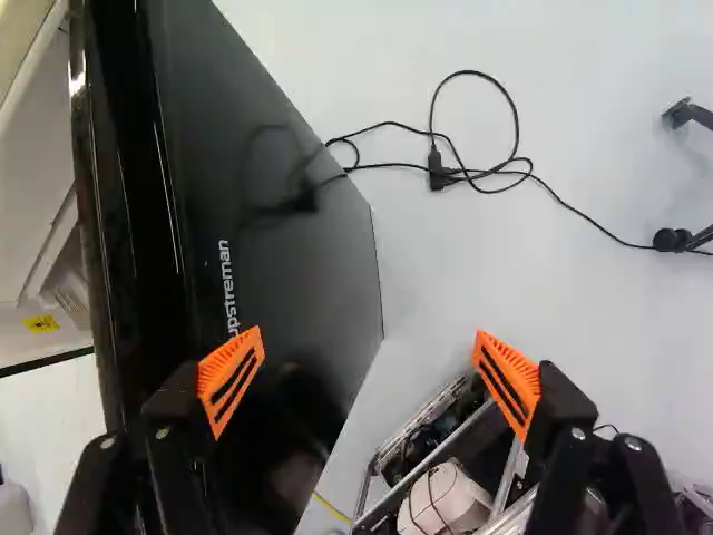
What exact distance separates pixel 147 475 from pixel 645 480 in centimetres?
18.6

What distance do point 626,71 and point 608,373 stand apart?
0.93m

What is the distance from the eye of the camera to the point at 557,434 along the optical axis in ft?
0.35

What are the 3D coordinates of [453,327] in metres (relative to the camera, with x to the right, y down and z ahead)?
(0.291, 0.158, 0.890)

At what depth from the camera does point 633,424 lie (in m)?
0.81

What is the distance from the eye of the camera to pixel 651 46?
29.30 inches

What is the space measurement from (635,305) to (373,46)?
119.4 cm

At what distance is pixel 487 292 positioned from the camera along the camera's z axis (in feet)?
2.85

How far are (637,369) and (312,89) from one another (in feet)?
4.65

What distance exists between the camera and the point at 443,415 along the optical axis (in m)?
0.82

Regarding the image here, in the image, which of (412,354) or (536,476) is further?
(412,354)

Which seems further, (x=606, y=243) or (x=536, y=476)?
(x=606, y=243)

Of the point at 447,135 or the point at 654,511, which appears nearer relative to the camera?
the point at 654,511

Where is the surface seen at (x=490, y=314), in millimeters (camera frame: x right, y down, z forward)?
(406, 114, 870)

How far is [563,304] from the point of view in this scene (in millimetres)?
834

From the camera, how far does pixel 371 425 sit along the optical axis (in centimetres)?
93.9

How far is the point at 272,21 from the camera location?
0.95 m

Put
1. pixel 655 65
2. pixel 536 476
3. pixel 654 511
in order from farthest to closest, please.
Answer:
pixel 655 65, pixel 536 476, pixel 654 511

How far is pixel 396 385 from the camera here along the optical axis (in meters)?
0.92

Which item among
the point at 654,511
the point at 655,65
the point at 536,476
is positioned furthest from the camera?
the point at 655,65

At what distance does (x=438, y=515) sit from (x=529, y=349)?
0.60 meters

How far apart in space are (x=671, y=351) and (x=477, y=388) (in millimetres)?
624

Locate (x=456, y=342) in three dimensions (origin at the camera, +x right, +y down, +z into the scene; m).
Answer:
(0.299, 0.210, 0.890)
